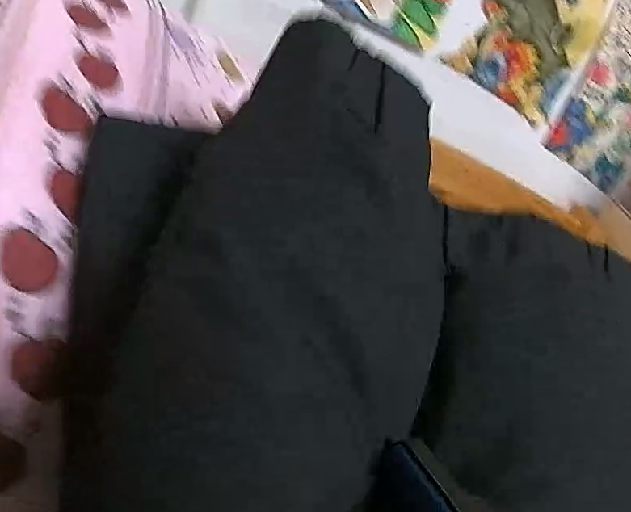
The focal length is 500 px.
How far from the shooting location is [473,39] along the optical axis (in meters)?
0.575

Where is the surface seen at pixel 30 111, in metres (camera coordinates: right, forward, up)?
(-0.069, 0.107, 0.038)

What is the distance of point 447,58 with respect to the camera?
58.1cm

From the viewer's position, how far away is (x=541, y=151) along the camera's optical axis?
72.6 centimetres

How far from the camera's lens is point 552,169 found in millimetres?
755

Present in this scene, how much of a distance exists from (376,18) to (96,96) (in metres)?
0.468

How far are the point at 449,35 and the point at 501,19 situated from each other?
0.084m

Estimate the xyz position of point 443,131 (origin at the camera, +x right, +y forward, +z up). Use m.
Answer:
(0.179, 0.647, 0.166)

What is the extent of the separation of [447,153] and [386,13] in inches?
7.07

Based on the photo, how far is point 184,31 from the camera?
22.0 centimetres

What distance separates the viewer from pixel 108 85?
14.1cm

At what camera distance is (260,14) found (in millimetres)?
482

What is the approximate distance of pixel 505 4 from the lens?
21.65 inches

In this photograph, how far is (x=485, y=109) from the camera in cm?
64.5

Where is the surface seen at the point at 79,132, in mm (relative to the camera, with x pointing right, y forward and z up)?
(-61, 121, 35)
